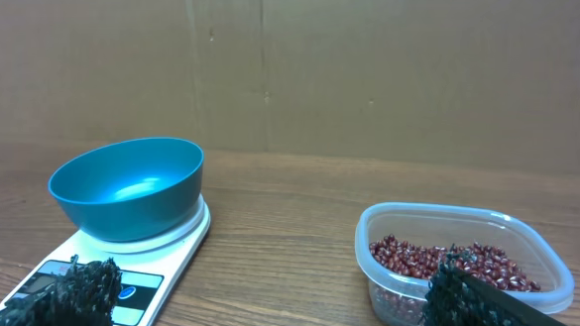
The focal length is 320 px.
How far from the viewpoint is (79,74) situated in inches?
26.22

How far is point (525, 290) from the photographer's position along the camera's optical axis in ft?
0.88

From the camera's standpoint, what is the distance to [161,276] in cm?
31.7

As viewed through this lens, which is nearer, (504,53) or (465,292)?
(465,292)

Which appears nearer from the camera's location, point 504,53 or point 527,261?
point 527,261

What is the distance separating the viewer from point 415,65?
53.1cm

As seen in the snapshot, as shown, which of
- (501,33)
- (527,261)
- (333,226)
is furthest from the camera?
(501,33)

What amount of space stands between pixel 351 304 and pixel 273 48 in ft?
1.41

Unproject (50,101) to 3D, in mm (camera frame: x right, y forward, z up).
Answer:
(-552, 711, 141)

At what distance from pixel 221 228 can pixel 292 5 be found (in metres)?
0.38

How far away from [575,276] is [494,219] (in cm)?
12.1

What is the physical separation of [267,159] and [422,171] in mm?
281

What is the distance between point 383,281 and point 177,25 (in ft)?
1.81

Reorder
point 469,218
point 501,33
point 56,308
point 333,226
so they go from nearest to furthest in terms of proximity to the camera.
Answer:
point 56,308 → point 469,218 → point 333,226 → point 501,33

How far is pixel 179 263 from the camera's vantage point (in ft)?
1.10

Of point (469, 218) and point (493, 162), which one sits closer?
point (469, 218)

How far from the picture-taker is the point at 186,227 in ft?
1.20

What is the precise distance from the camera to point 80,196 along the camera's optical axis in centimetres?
37.5

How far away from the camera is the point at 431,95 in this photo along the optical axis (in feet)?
1.79

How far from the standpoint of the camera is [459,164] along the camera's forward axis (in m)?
0.59

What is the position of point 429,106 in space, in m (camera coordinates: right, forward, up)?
(0.236, 0.553, 0.096)

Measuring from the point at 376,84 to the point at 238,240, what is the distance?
0.35m

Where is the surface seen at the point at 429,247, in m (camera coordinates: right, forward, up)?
(0.147, 0.345, -0.089)
